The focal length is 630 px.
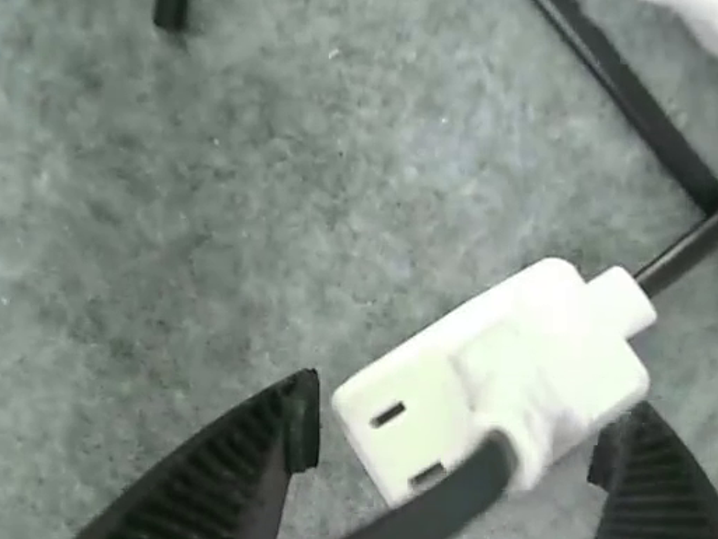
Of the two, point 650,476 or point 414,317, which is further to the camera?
point 414,317

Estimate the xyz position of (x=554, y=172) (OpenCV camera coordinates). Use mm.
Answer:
(37, -18, 118)

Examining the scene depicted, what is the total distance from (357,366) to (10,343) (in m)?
0.07

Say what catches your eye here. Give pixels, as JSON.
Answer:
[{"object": "outlet socket", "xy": [491, 374]}]

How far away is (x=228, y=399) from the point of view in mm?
132

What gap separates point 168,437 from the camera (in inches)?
5.28

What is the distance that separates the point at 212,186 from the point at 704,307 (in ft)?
0.32

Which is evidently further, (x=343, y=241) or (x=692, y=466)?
(x=343, y=241)

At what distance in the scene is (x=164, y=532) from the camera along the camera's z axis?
3.29 inches

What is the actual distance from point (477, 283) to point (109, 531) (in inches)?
3.00

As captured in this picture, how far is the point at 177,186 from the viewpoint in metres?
0.12

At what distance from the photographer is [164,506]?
88 mm

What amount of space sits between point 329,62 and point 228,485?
7.5cm

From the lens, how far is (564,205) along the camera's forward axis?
119 millimetres

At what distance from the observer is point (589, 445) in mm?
128

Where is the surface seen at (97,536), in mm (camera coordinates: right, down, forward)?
(-34, 35, 81)

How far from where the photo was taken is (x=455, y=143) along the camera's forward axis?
118mm
